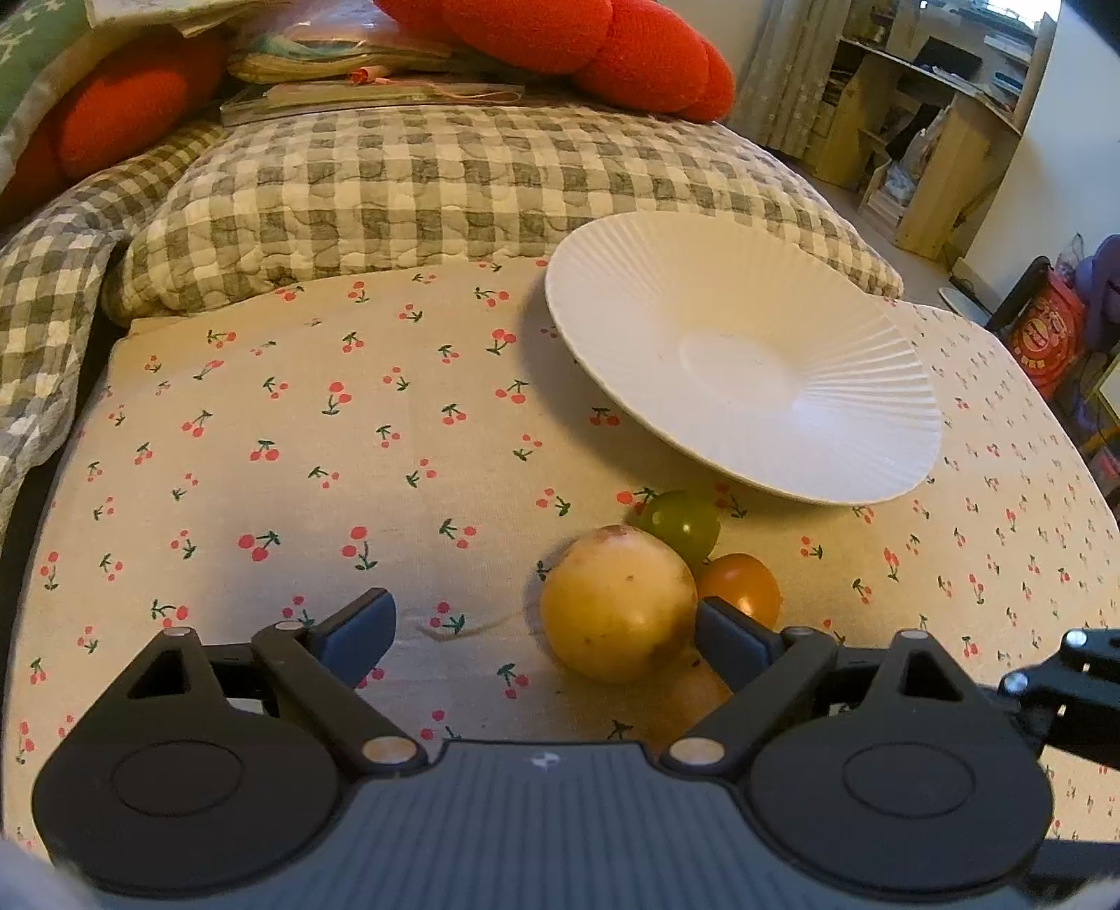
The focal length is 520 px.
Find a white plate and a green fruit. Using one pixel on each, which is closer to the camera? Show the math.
White plate: pixel (729, 339), depth ≈ 26.9 cm
Green fruit: pixel (682, 519), depth ≈ 18.2 cm
Compare the depths: 18.2 < 26.9
Closer to the camera: green fruit
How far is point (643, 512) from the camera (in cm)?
18.9
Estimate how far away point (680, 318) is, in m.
0.265
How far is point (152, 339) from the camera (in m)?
0.228
